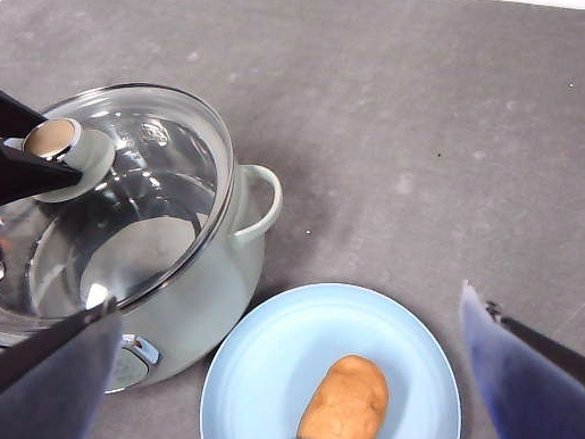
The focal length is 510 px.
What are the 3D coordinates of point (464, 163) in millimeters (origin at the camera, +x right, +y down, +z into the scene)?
(178, -59, 532)

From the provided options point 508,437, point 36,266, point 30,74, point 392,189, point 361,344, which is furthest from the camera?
point 30,74

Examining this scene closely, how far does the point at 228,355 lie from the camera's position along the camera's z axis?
0.436m

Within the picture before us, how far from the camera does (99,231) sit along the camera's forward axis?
0.527 m

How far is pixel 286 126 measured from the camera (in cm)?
60.2

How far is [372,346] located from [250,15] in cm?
52.3

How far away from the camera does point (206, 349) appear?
1.393ft

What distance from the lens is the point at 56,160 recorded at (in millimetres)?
344

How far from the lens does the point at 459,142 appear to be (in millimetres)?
548

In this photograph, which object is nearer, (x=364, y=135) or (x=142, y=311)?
(x=142, y=311)

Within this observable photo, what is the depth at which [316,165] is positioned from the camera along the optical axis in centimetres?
56.2

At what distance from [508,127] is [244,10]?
1.372 ft

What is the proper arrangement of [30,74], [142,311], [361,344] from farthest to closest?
[30,74], [361,344], [142,311]

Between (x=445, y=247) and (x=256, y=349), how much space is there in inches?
7.82

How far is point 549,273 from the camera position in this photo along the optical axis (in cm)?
45.0

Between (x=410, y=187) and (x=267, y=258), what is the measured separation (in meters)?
0.165

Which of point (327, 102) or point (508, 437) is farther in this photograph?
point (327, 102)

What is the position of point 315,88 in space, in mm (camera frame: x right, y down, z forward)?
(28, -163, 632)

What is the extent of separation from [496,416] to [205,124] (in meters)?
0.368

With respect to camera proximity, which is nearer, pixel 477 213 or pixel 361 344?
pixel 361 344

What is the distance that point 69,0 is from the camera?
33.04 inches

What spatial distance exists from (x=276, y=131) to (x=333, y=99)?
0.266 feet

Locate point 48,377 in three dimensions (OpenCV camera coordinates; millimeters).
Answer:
(-38, 24, 80)
